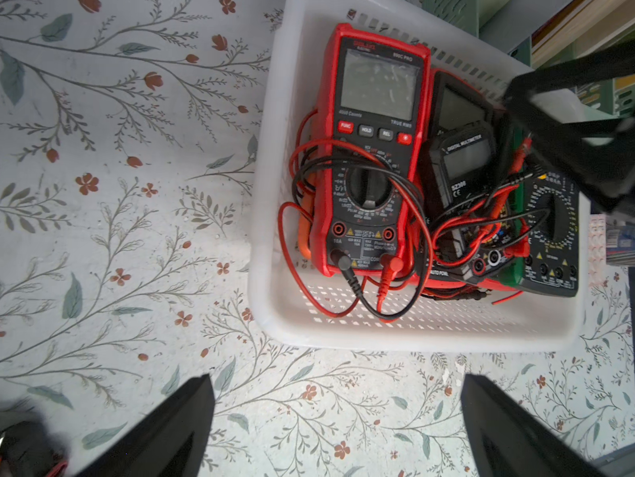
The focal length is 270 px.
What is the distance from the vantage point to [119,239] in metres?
0.246

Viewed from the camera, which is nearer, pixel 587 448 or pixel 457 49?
pixel 457 49

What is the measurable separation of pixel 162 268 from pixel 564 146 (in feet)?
1.014

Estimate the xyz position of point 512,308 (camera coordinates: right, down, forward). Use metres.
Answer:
(0.230, 0.076, 0.298)

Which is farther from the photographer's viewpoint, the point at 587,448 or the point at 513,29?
the point at 587,448

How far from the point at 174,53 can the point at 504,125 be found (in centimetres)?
33.5

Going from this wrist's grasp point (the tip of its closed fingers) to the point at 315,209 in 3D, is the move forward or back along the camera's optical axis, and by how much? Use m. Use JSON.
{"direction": "forward", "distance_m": 0.116}

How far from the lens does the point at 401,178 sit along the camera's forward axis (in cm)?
19.4

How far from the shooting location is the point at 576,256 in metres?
0.244

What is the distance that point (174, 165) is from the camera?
0.857ft

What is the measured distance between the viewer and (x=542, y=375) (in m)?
0.385

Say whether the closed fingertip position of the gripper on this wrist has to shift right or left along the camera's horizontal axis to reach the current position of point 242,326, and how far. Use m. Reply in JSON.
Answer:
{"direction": "left", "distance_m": 0.079}

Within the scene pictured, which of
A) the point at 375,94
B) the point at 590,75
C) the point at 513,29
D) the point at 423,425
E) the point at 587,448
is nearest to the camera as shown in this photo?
the point at 590,75

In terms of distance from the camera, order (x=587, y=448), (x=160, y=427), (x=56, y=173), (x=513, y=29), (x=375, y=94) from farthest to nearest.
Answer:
(x=587, y=448) → (x=513, y=29) → (x=56, y=173) → (x=375, y=94) → (x=160, y=427)

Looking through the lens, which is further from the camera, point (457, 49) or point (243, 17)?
point (243, 17)

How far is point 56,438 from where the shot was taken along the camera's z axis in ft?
0.750

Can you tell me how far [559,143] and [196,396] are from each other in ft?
0.673

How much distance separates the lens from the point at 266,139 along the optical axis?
0.604 ft

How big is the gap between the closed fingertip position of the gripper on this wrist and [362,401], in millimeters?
246

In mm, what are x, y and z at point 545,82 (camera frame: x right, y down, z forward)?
(132, -85, 146)

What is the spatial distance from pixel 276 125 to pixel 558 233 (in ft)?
0.895

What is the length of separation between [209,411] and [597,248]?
1.999 feet

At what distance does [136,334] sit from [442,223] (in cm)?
27.9

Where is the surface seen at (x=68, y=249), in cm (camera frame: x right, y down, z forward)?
(-20.6, 0.8, 23.6)

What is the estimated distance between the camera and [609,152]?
4.82 inches

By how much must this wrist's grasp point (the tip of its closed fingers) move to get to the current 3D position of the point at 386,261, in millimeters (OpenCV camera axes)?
(48, -33, 109)

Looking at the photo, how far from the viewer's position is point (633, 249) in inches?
15.66
